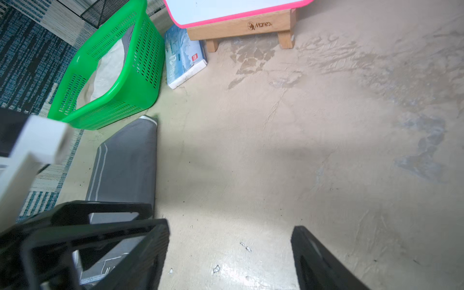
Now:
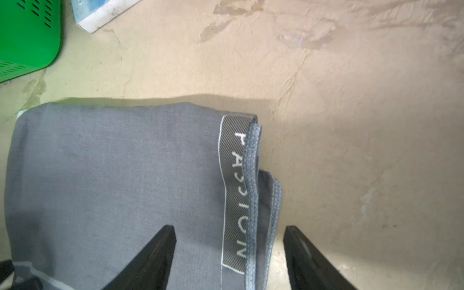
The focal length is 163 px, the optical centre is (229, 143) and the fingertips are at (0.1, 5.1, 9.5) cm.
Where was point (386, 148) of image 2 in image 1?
[331, 140]
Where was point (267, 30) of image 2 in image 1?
[263, 80]
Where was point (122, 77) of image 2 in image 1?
[186, 110]
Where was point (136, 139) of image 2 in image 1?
[189, 140]
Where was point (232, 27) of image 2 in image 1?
[245, 80]
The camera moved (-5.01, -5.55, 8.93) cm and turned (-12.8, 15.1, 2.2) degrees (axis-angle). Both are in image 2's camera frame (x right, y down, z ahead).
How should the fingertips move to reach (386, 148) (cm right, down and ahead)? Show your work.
Same point in image 1: (331, 140)
Lens distortion: small
With the camera's turn undone = (331, 140) rotated by (12.8, -15.1, -2.2) degrees = (280, 102)
Parallax in x = 280 - 386 = -106 px
Pixels from centre = 280 - 229 = 51 px
Depth = (focal length · move right - pixels from centre · move ahead) / parallax = (163 · (-5.01) - 51 · 8.93) / (-106) = (-816.63 - 455.43) / (-106) = -1272.06 / (-106) = 12.0 cm
Right of the camera = (x - centre x) · depth / focal length = (386 - 229) · 12.0 / 163 = 11.6 cm
Down from the camera = (y - centre y) · depth / focal length = (148 - 143) · 12.0 / 163 = 0.4 cm
Offset = (right, down, depth) - fingertips = (11.6, 0.4, 12.0) - (0.1, 5.1, 9.5) = (11.5, -4.7, 2.5) cm
Would closing now pinch that exact spot? no
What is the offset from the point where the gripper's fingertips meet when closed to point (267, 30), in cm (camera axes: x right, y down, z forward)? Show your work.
Same point in image 1: (263, 80)
Lens distortion: small
With the camera's turn undone = (263, 80) rotated by (12.8, -15.1, -2.2) degrees = (217, 34)
Parallax in x = 217 - 267 = -50 px
Pixels from centre = 217 - 229 = -12 px
Depth = (focal length · move right - pixels from centre · move ahead) / parallax = (163 · (-5.01) - (-12) · 8.93) / (-50) = (-816.63 - (-107.16)) / (-50) = -709.47 / (-50) = 14.2 cm
Right of the camera ≈ 3.3 cm
Down from the camera ≈ -9.2 cm
Offset = (right, down, depth) - fingertips = (3.3, -9.2, 14.2) - (0.1, 5.1, 9.5) = (3.2, -14.3, 4.7) cm
Would closing now pinch that exact spot? no
